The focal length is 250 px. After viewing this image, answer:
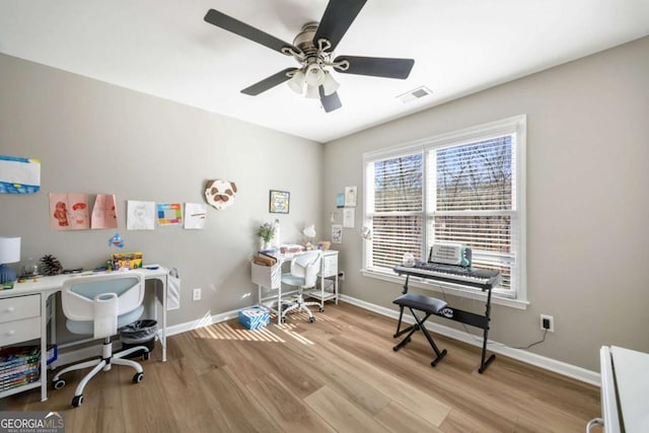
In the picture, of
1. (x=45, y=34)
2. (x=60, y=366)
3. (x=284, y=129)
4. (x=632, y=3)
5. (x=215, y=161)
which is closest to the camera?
(x=632, y=3)

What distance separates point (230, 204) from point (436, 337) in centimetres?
281

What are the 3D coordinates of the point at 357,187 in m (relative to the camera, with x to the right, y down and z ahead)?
(0.48, -0.43, 3.73)

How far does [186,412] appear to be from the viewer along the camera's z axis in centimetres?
167

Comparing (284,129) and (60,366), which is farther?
(284,129)

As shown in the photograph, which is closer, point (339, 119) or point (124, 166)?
point (124, 166)

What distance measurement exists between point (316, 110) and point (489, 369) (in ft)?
9.99

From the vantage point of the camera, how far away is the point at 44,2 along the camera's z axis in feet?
4.97

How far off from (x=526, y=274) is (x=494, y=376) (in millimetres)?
907

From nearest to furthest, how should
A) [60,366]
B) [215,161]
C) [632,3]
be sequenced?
1. [632,3]
2. [60,366]
3. [215,161]

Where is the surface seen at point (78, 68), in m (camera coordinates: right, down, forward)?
(-2.10, -1.27, 2.18)

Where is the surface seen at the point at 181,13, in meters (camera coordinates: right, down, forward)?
(-0.90, -1.27, 1.60)

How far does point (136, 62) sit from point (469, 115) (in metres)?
3.08

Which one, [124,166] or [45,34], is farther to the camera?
[124,166]

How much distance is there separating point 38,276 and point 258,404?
2053mm

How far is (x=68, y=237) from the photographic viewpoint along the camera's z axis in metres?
2.24

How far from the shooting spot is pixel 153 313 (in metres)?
2.66

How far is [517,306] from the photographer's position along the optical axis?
2277 mm

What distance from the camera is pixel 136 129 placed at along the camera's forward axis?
256 cm

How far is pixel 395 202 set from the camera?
3295mm

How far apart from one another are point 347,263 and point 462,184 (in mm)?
1919

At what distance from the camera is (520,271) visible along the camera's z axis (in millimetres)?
2277

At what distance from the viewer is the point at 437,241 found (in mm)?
2871
